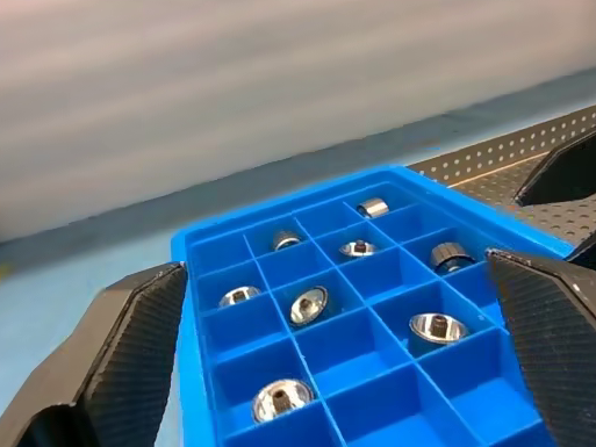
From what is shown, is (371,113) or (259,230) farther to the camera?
(371,113)

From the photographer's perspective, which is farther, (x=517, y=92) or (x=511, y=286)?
(x=517, y=92)

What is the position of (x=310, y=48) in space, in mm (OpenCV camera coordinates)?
(21, -281, 724)

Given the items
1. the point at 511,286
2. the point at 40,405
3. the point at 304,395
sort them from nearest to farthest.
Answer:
the point at 40,405 → the point at 511,286 → the point at 304,395

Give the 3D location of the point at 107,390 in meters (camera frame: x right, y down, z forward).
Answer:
(-0.028, 0.025, 0.067)

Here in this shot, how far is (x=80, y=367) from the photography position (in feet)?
0.215

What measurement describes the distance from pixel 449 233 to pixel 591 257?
19.5 centimetres

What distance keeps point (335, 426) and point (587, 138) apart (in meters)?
0.182

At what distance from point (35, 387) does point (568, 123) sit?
0.641 metres

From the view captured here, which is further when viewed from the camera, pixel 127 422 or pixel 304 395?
pixel 304 395

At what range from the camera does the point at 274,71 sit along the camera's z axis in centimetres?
72.6

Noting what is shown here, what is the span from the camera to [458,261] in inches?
12.71

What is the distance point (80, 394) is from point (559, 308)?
77 millimetres

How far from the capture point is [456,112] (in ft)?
2.616

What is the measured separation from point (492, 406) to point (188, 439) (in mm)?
157

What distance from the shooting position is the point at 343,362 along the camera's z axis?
300mm

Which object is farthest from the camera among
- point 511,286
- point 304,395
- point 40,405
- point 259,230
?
point 259,230

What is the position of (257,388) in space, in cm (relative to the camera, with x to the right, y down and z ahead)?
(-2.5, 10.2, 28.3)

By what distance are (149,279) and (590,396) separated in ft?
0.256

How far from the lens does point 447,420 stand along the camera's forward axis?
21.9 cm

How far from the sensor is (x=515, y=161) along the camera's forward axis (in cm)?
55.8

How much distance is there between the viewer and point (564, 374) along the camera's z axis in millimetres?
78

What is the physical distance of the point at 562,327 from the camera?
0.078 metres
